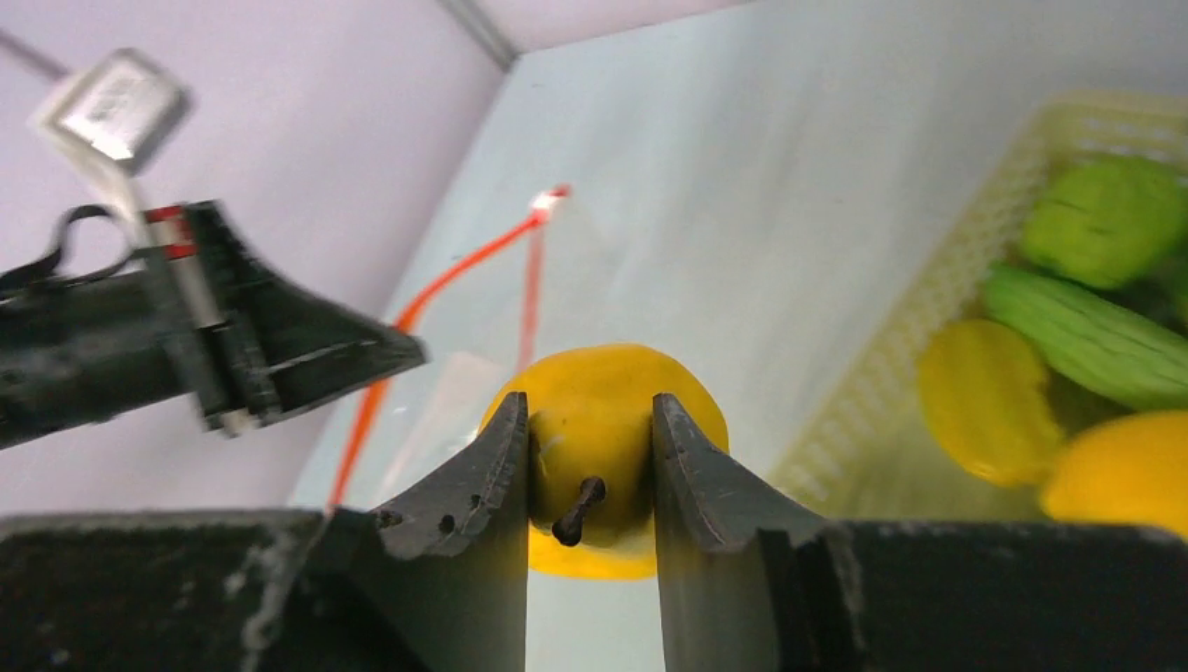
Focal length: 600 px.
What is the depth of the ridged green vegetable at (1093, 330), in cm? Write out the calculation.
Actual size ≈ 4.2 cm
Edges: (1070, 379), (1107, 302)
Size in pixels = √((1107 - 1070)² + (379 - 302)²) = 85 px
Distance from the camera = focal length · actual size / size in pixels = 600 · 4.2 / 85 = 29.6 cm
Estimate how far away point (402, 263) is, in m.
0.813
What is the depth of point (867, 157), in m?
0.467
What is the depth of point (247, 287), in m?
0.265
